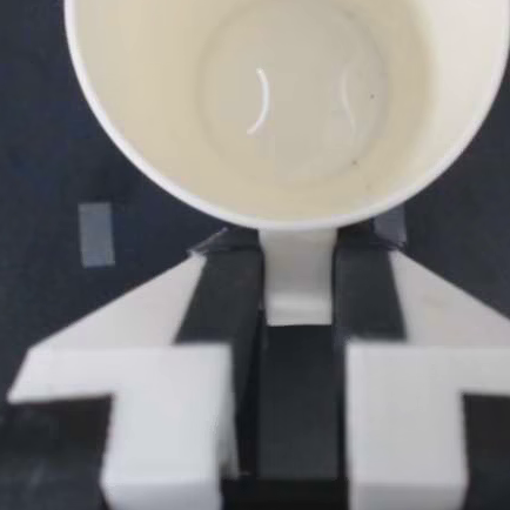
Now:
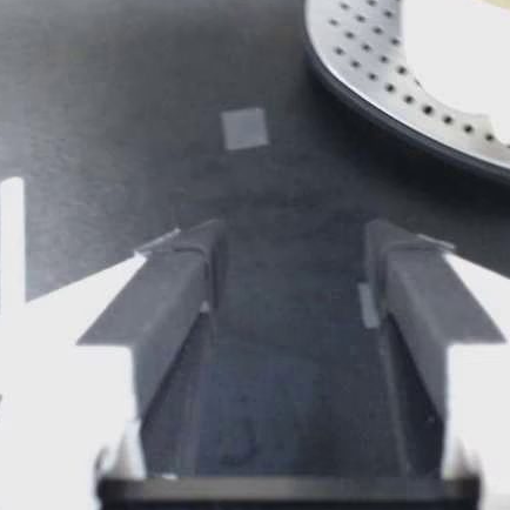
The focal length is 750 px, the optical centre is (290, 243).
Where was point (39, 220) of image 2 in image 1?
out of view
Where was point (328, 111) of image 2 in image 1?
out of view
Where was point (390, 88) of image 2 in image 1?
out of view
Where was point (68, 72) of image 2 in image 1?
out of view
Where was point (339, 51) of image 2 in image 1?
out of view
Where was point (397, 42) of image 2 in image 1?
out of view
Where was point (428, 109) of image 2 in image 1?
out of view
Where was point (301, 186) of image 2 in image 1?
out of view
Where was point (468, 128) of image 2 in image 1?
out of view
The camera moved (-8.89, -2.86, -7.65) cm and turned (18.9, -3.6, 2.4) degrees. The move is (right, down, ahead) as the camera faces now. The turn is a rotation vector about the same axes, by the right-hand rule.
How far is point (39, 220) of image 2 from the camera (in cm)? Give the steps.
In image 1: out of view, so can't triangulate
Estimated depth ≈ 33.5 cm
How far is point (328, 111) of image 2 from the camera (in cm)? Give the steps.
In image 1: out of view, so can't triangulate
Estimated depth ≈ 34.5 cm
